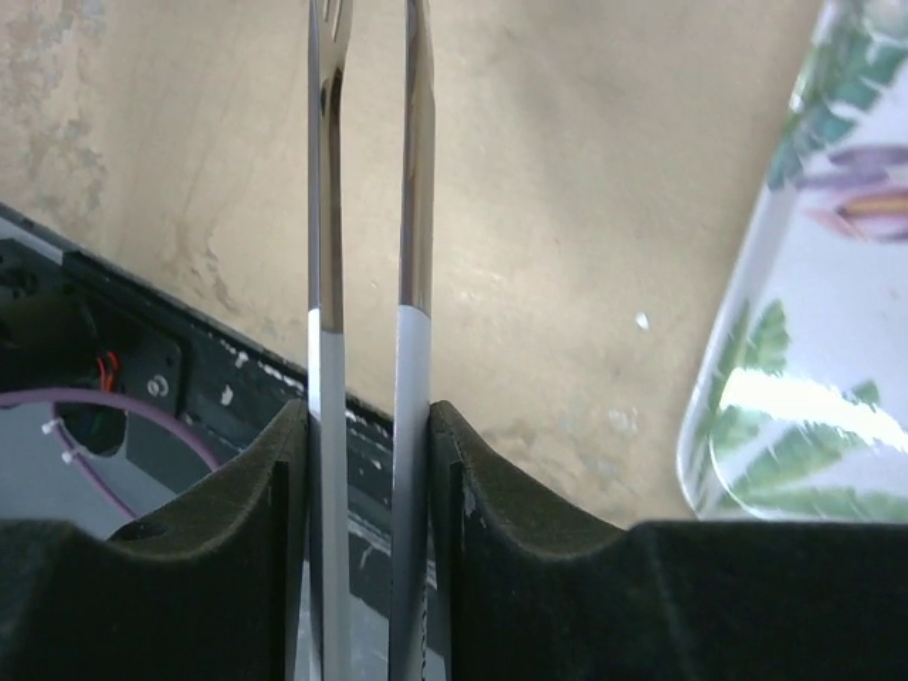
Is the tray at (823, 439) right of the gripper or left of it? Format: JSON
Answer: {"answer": "right"}
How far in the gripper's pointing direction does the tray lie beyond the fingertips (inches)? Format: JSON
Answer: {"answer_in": 1.2}
